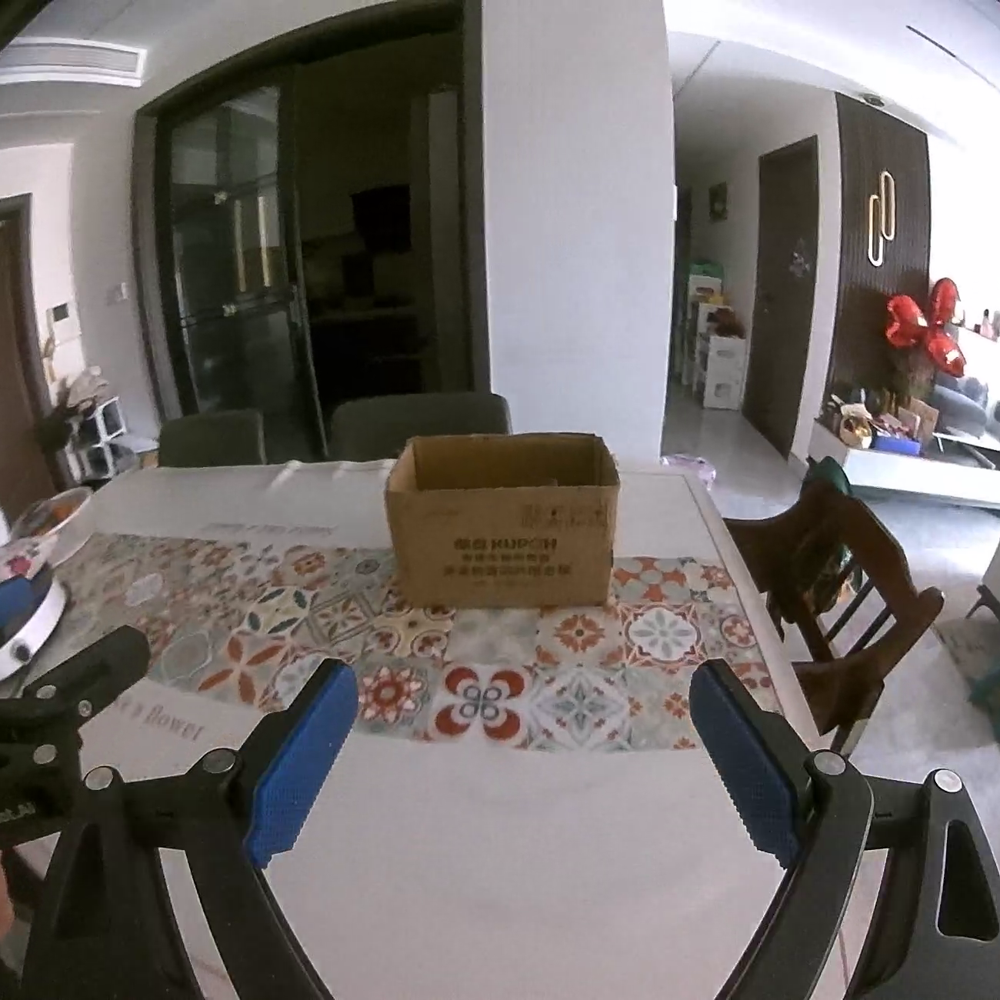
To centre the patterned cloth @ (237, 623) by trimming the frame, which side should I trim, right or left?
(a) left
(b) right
b
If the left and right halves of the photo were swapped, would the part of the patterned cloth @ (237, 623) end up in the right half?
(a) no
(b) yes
b
